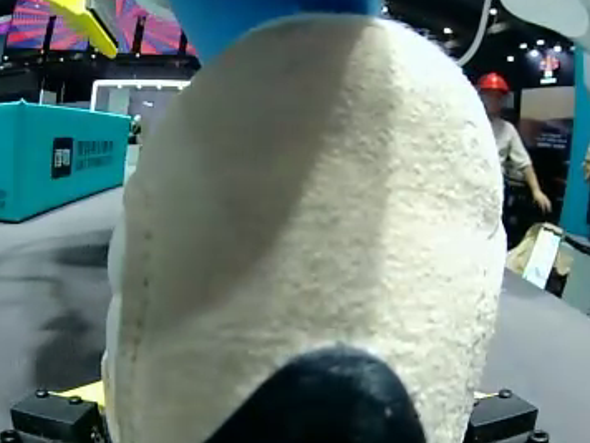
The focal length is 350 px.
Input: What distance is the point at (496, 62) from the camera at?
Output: 4.17 m
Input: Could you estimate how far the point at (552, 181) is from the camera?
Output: 2.97 m
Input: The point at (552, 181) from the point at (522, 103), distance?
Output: 1.26 m
